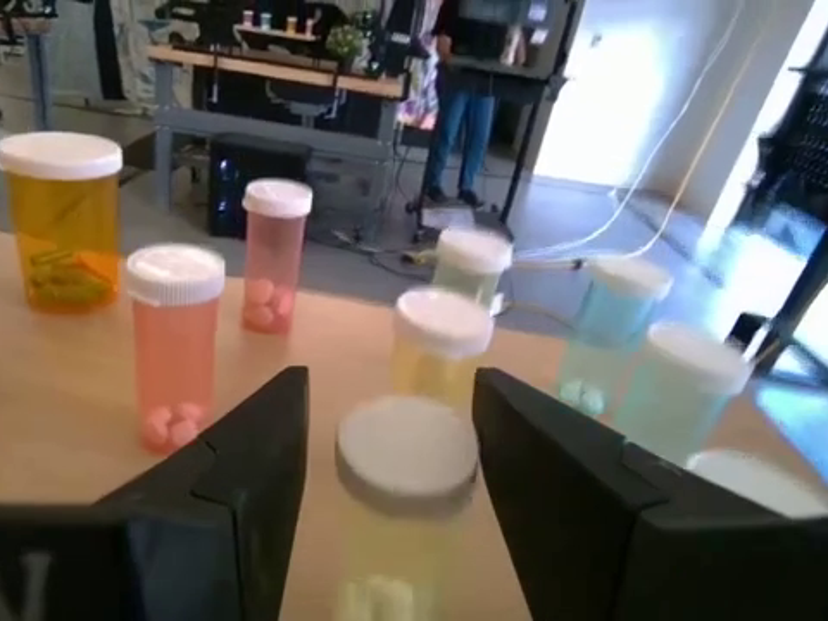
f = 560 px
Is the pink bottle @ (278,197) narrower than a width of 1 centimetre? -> nope
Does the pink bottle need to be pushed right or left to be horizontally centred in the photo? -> right
